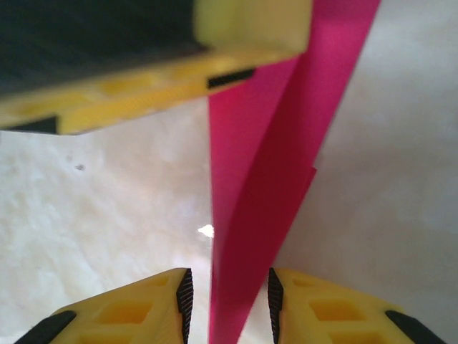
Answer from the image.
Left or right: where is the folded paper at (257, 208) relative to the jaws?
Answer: right
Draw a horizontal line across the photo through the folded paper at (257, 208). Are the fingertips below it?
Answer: yes
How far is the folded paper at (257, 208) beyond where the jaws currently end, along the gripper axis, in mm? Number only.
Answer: 20
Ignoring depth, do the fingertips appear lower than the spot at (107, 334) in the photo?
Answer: no
